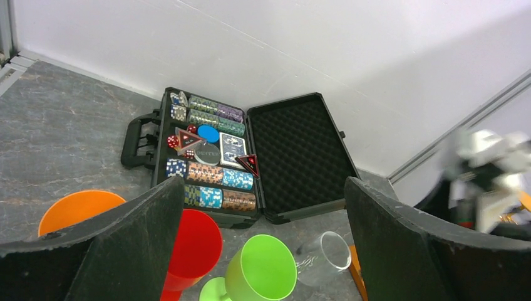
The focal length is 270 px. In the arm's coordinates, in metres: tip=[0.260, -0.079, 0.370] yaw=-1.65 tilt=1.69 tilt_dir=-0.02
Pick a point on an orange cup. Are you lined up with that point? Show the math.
Orange cup: pixel (87, 203)
Spot straight below the gripper: below the image
Error right in the image ≈ -0.110 m
Error up in the image ≈ 0.079 m
Image right, in the arm's axes = (cos(yaw), sin(yaw)) = (cos(-1.65), sin(-1.65)) = (-0.079, -0.997)
Image up, in the arm's axes = (-sin(yaw), cos(yaw)) = (0.997, -0.079)
Move = error right × image right + error up × image up = -0.110 × (-0.079, -0.997) + 0.079 × (0.997, -0.079) = (0.087, 0.103) m
New position = tip + move = (0.260, -0.079) + (0.087, 0.103) = (0.347, 0.024) m
Distance to move = √(0.087² + 0.103²) = 0.135 m
Lined up (within 0.02 m)? 0.135 ≥ 0.02, so no
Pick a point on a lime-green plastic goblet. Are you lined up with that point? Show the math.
Lime-green plastic goblet: pixel (260, 276)
Spot straight below the gripper: below the image
Error right in the image ≈ 0.135 m
Error up in the image ≈ 0.071 m
Image right, in the arm's axes = (cos(yaw), sin(yaw)) = (cos(-1.65), sin(-1.65)) = (-0.079, -0.997)
Image up, in the arm's axes = (-sin(yaw), cos(yaw)) = (0.997, -0.079)
Move = error right × image right + error up × image up = 0.135 × (-0.079, -0.997) + 0.071 × (0.997, -0.079) = (0.060, -0.140) m
New position = tip + move = (0.260, -0.079) + (0.060, -0.140) = (0.320, -0.219) m
Distance to move = √(0.060² + (-0.140)²) = 0.152 m
Lined up (within 0.02 m)? 0.152 ≥ 0.02, so no
